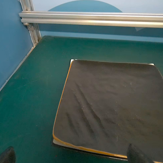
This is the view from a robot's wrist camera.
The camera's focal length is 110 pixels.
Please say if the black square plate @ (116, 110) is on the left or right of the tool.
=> right
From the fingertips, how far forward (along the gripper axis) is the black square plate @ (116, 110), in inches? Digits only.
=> 3.9
